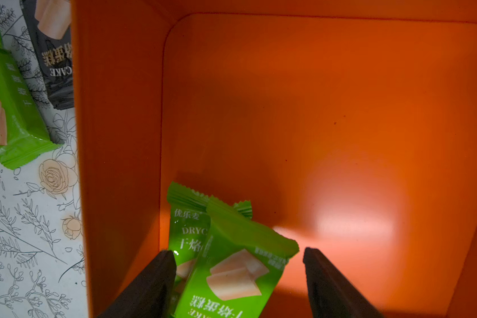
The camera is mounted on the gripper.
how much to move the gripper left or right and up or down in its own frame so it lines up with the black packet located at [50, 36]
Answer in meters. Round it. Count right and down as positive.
[-0.11, -0.09]
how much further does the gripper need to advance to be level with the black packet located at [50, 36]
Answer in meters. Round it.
0.07
